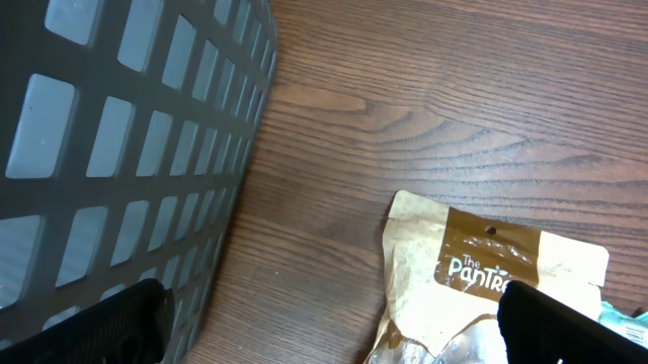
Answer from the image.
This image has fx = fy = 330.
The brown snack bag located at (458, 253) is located 7.0 in from the end effector's fingertips.
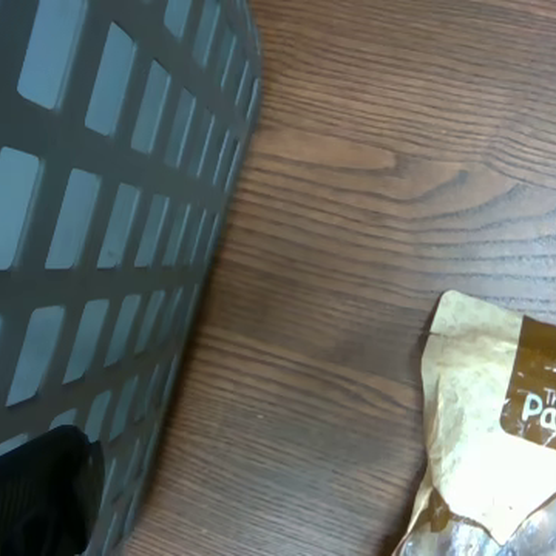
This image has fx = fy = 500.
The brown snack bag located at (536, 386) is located 7.0 in from the end effector's fingertips.
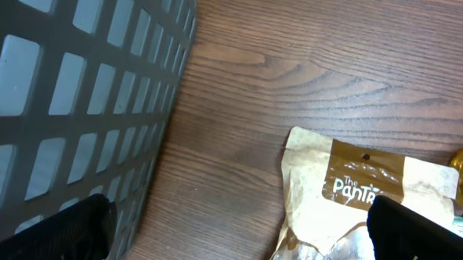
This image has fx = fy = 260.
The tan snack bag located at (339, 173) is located 7.0 in from the end effector's fingertips.
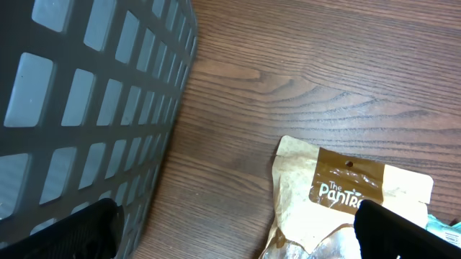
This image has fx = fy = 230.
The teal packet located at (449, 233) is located 10.4 in from the end effector's fingertips.
